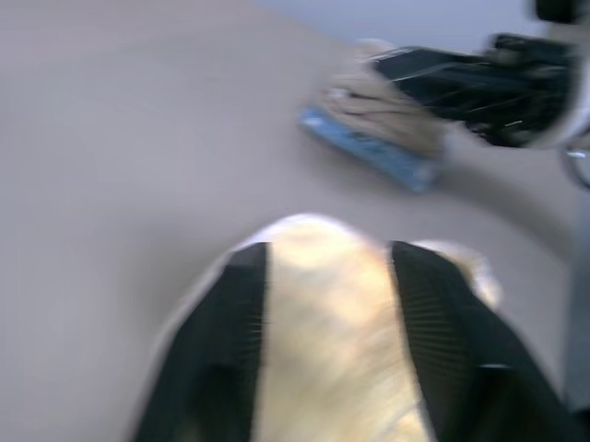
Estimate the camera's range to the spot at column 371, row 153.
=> That's 395mm.
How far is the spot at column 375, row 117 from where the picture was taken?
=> That's 385mm.
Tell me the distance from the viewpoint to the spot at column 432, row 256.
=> Roughly 88mm.
